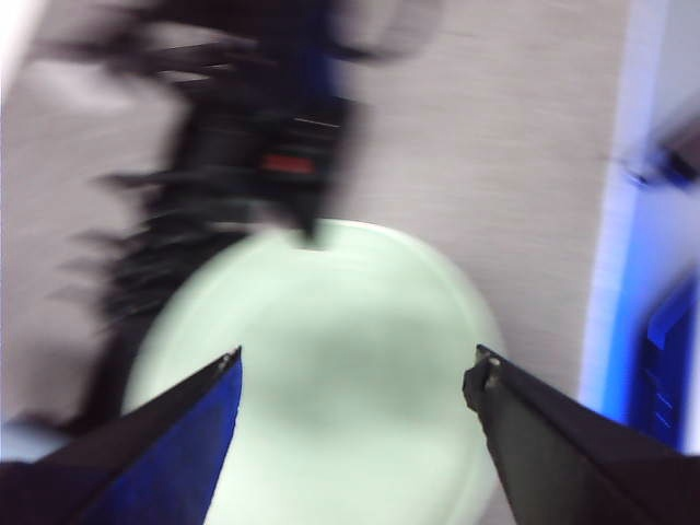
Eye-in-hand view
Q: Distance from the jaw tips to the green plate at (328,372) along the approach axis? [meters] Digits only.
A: 0.167
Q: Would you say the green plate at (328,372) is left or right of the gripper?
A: left
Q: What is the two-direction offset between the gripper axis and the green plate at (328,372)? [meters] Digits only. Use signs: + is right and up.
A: [-0.020, -0.111]
